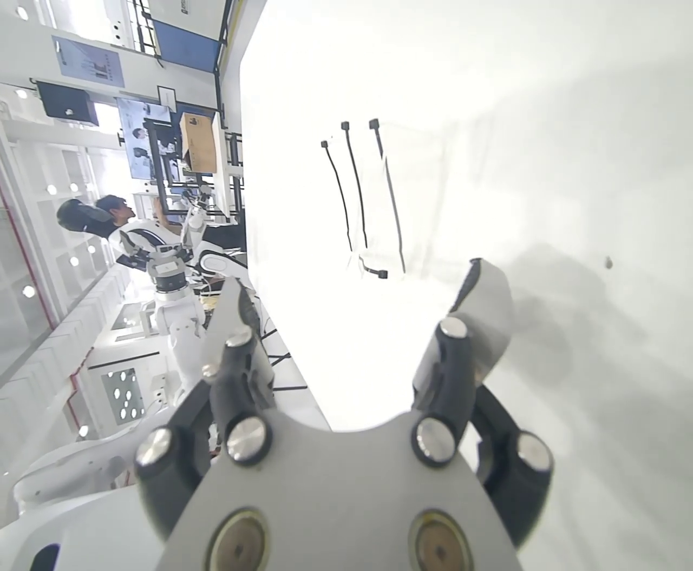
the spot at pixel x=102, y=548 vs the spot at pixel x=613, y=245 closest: spot at pixel x=613, y=245
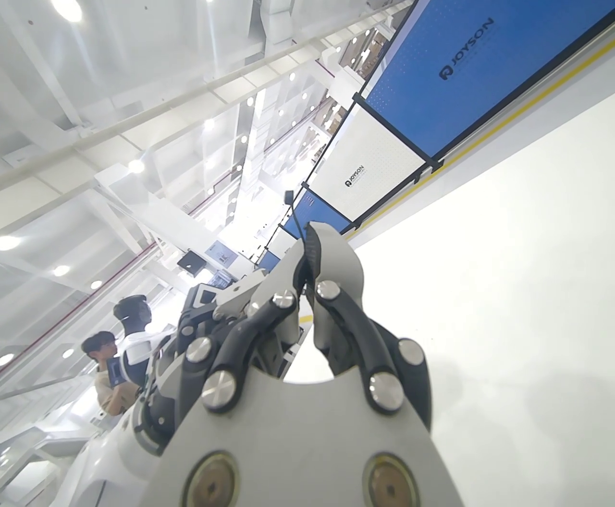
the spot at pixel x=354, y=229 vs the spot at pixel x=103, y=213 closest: spot at pixel x=354, y=229
